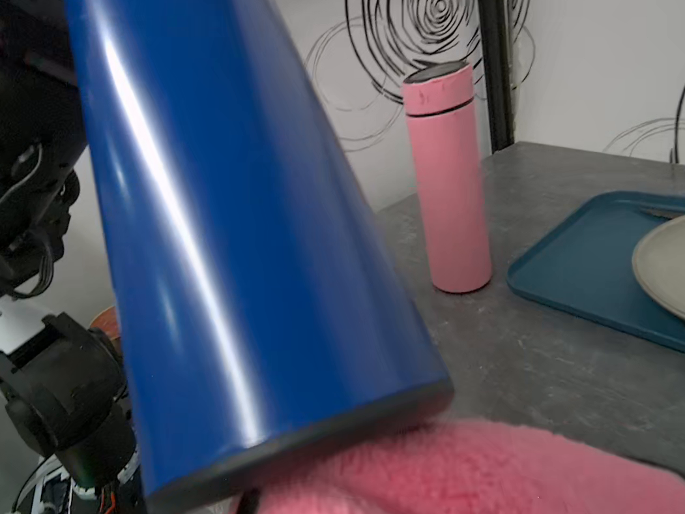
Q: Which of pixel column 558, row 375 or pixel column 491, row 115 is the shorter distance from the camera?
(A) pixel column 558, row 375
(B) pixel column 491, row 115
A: (A)
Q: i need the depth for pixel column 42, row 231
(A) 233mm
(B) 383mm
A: (A)
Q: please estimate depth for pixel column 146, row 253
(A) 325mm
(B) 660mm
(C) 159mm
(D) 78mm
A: (D)
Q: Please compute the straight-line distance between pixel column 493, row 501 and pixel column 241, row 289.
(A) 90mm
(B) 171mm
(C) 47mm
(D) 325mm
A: (C)
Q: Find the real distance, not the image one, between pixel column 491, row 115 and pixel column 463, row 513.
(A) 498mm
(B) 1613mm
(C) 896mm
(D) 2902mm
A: (C)
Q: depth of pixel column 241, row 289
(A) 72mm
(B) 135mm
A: (A)
